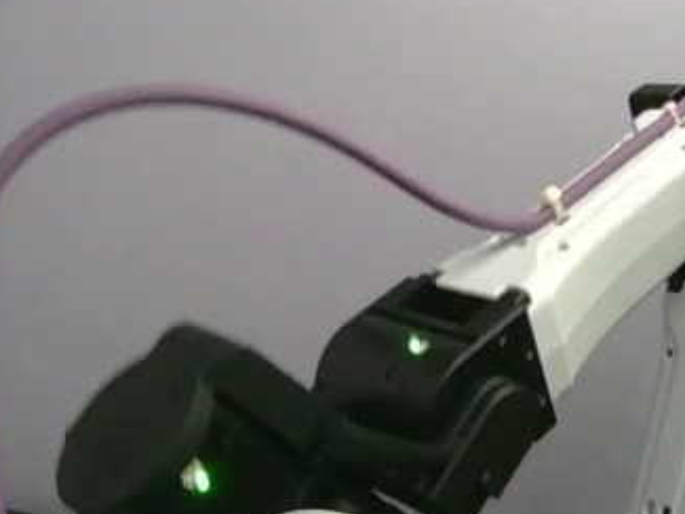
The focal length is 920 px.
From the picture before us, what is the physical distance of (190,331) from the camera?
11.65 inches

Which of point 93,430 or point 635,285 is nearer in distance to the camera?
point 93,430

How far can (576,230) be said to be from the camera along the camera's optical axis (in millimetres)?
377

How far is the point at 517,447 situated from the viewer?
0.325 m

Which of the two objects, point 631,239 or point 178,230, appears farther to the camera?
point 178,230

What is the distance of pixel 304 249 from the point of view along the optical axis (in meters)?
0.876

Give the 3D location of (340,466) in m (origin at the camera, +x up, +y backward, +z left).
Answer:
(-0.071, -0.308, 0.000)

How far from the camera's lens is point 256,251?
891 millimetres

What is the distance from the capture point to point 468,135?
819 mm

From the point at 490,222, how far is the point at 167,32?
0.579 meters

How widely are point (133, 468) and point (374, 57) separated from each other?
62.9 cm

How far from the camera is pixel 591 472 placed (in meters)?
0.812

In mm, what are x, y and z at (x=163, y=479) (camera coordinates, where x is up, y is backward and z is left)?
(-62, -257, 50)

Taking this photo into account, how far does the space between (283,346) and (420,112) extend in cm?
25.9

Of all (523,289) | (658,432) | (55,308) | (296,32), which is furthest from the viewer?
(55,308)

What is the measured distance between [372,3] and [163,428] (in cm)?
63.4

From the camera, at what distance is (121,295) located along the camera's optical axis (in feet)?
3.082

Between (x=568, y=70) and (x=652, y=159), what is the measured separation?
0.398m

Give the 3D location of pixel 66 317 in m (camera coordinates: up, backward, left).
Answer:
(-0.063, -0.961, 0.281)

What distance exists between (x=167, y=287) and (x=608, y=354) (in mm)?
430

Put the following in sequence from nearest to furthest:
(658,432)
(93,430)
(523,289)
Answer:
(93,430) < (523,289) < (658,432)

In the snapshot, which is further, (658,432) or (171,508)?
(658,432)

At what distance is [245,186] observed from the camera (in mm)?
888
